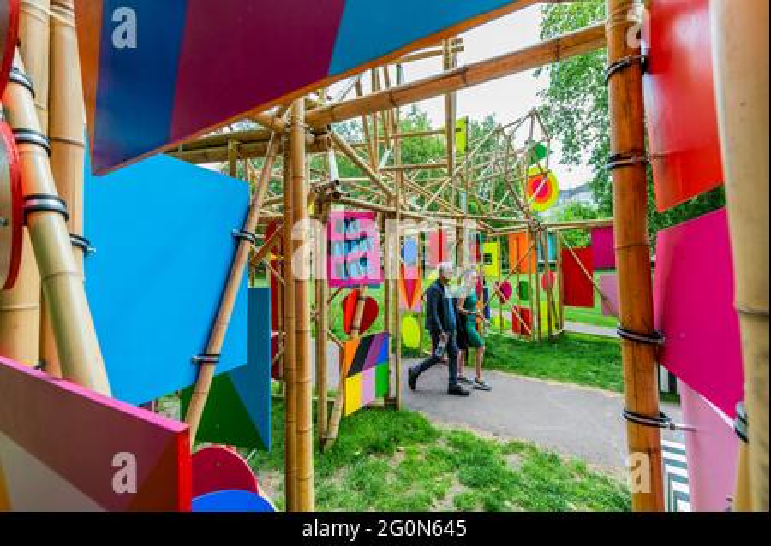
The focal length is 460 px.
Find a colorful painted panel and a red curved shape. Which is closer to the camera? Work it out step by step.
Colorful painted panel: pixel (161, 273), depth ≈ 238.7 cm
Red curved shape: pixel (221, 471), depth ≈ 267.3 cm
Depths: 238.7 < 267.3
Answer: colorful painted panel
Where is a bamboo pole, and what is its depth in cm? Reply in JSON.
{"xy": [300, 312], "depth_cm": 307.2}
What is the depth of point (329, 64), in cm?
149.3
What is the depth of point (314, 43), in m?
1.512
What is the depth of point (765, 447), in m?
0.913
